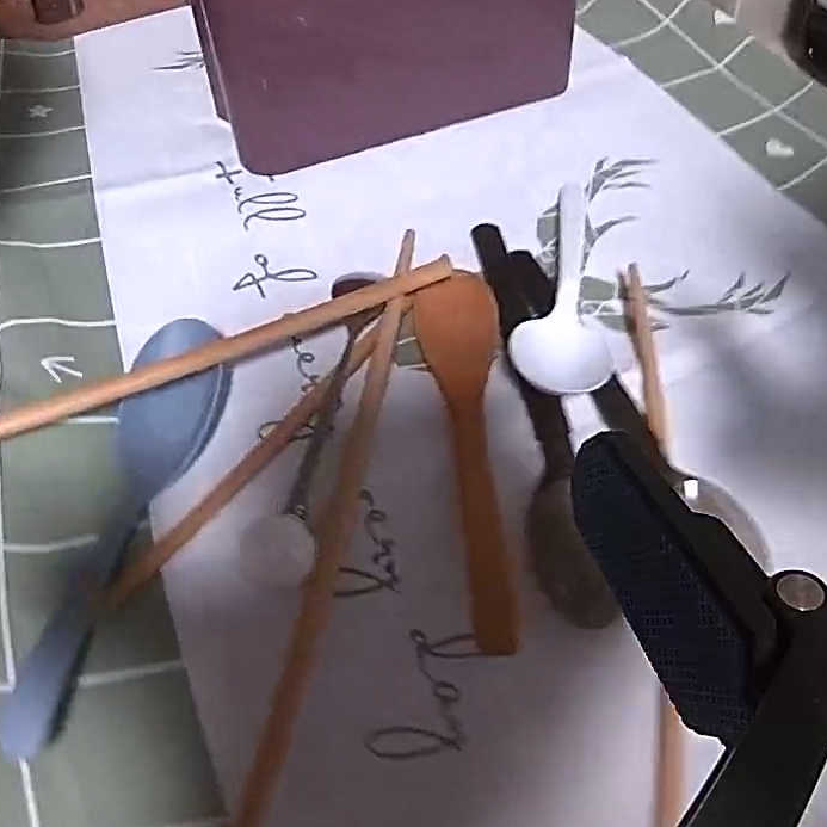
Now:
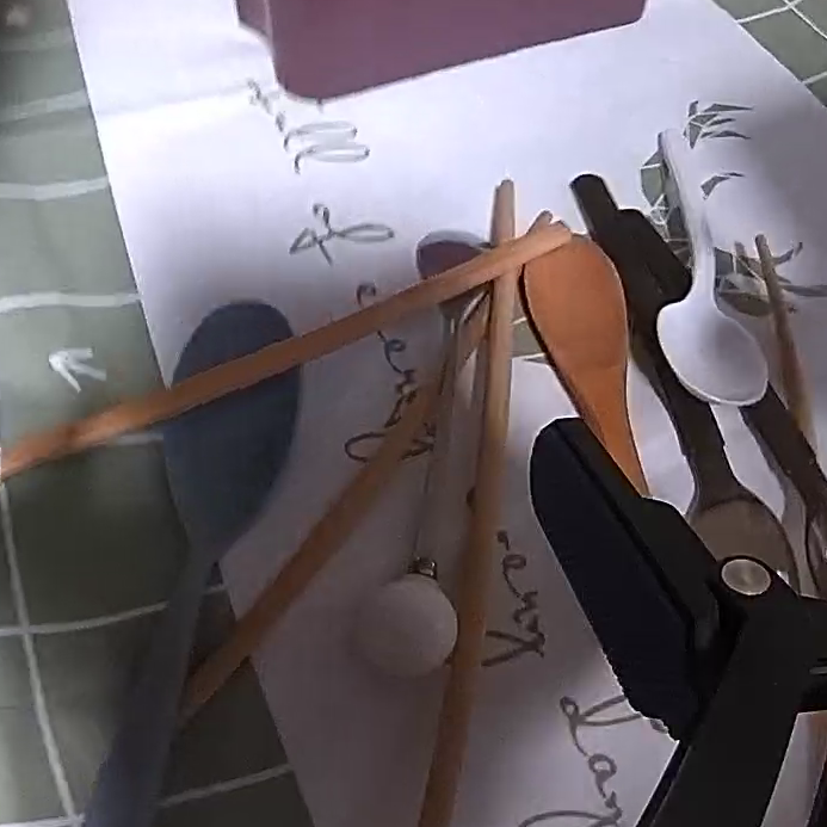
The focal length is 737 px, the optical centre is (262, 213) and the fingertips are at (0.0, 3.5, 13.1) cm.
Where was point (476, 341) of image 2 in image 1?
[367, 352]
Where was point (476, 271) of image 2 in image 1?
[367, 296]
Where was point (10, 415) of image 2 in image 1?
[7, 400]
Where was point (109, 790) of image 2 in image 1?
[36, 666]
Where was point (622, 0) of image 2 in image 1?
[546, 76]
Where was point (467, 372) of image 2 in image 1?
[357, 376]
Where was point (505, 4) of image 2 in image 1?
[437, 87]
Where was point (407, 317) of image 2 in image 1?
[311, 333]
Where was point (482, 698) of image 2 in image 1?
[338, 620]
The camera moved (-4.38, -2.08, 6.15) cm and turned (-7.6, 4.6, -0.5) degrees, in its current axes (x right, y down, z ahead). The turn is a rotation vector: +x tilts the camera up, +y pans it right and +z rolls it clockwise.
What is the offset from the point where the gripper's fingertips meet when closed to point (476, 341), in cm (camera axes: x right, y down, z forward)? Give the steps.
Match in image 1: (367, 352)
Lens distortion: small
Without the rotation = (367, 352) rotated by (7.6, -4.6, 0.5) degrees = (305, 253)
Disparity in x = 305 − 476 = -171 px
Pixels from centre = 305 − 262 = 43 px
Depth = (focal length × move right − pixels from centre × move ahead) / disparity = (737 × (-4.38) − 43 × 6.15) / (-171) = (-3228.06 − 264.45) / (-171) = -3492.51 / (-171) = 20.4 cm
Right of the camera ≈ 6.2 cm
Down from the camera ≈ 3.7 cm
Offset = (right, down, depth) − fingertips = (6.2, 3.7, 20.4) − (0.0, 3.5, 13.1) = (6.2, 0.2, 7.3) cm
Between the fingers? no
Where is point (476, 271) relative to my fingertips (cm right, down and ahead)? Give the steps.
Match in image 1: (367, 296)
Lens distortion: small
Without the rotation = (367, 296) rotated by (7.6, -4.6, 0.5) degrees = (306, 198)
Disparity in x = 306 − 476 = -170 px
Pixels from centre = 306 − 262 = 44 px
Depth = (focal length × move right − pixels from centre × move ahead) / disparity = (737 × (-4.38) − 44 × 6.15) / (-170) = (-3228.06 − 270.6) / (-170) = -3498.66 / (-170) = 20.6 cm
Right of the camera ≈ 6.2 cm
Down from the camera ≈ 1.7 cm
Offset = (right, down, depth) − fingertips = (6.2, 1.7, 20.6) − (0.0, 3.5, 13.1) = (6.2, -1.8, 7.5) cm
Between the fingers? no
